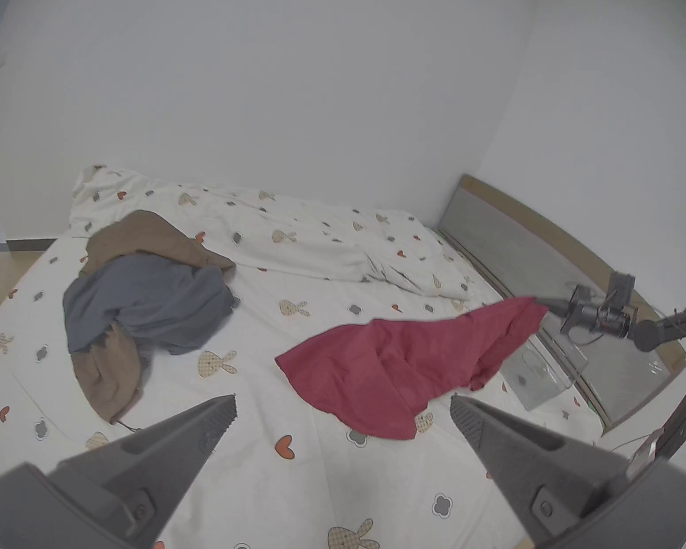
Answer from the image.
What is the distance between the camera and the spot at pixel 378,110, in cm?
about 97.1 cm
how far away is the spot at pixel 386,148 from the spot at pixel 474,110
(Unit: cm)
about 62.2 cm
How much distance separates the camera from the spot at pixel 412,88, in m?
about 0.935 m
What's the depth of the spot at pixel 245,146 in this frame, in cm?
about 91.2 cm
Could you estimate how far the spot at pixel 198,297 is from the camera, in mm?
about 406 mm
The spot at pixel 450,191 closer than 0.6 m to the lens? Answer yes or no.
no
